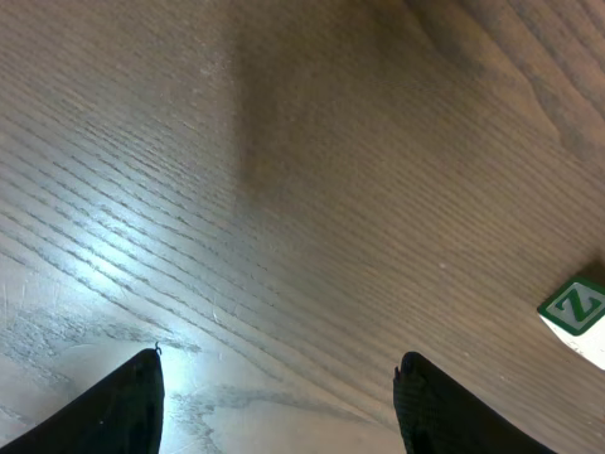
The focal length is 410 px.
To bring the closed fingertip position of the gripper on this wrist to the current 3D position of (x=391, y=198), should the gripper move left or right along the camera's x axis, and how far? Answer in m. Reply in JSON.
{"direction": "right", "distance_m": 0.049}

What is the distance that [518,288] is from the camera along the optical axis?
0.230 m

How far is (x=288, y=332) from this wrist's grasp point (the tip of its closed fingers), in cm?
11.9

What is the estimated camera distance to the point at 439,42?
18.7 centimetres

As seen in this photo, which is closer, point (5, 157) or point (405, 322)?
point (5, 157)

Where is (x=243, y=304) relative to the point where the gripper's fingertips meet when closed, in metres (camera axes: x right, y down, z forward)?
(-0.023, 0.005, 0.108)

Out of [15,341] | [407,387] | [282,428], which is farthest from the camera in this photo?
[282,428]

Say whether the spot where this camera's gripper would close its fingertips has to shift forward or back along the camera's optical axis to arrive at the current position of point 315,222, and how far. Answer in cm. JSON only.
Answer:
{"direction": "forward", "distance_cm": 10.4}

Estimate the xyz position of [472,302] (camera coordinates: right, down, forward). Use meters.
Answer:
(0.092, 0.041, 0.227)

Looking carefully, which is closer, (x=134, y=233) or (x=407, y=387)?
(x=407, y=387)

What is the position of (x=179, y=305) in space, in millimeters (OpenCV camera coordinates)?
(-60, 39, 197)

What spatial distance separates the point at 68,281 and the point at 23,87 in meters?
0.086

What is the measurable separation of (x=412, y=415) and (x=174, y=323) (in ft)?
0.471

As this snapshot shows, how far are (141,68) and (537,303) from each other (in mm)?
237

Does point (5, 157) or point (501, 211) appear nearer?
point (5, 157)

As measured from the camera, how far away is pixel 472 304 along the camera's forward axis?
0.746 ft

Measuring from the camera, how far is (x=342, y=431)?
9.26 inches

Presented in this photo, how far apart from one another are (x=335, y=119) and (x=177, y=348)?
13.6 centimetres

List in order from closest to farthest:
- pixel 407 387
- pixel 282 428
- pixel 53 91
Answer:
pixel 407 387
pixel 53 91
pixel 282 428

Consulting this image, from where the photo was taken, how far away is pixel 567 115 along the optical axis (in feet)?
0.683

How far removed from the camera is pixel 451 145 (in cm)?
20.1

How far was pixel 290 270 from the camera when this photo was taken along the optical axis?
0.665 feet

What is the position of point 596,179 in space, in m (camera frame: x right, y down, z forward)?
(0.154, -0.025, 0.221)

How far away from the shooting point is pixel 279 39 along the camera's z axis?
0.174 meters

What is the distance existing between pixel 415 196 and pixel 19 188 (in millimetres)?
181

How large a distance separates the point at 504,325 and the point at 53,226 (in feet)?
0.785

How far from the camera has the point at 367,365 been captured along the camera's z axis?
8.90 inches
